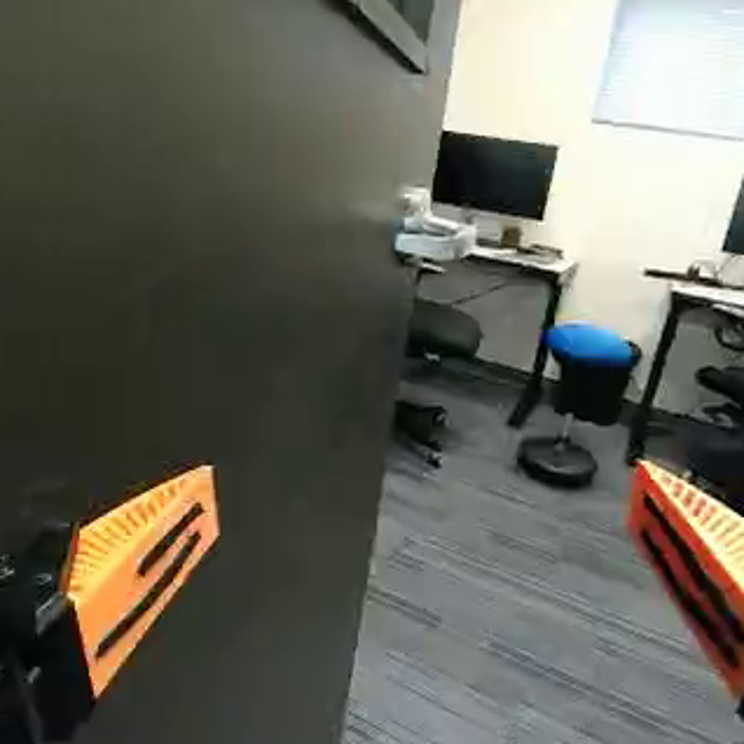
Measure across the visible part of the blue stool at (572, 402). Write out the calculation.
Actual size ~ 62.7 cm
Edges: (545, 482), (599, 328)
Apparent size = sqrt((599 - 545)**2 + (482 - 328)**2) = 163 px
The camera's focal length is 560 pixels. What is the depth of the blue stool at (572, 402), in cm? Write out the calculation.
Distance from the camera = focal length * actual size / apparent size = 560 * 62.7 / 163 = 215.4 cm
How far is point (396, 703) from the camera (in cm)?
117.8
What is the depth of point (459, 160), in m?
2.813
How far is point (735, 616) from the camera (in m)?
0.124
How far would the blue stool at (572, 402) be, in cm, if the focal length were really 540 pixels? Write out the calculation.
Distance from the camera = focal length * actual size / apparent size = 540 * 62.7 / 163 = 207.7 cm
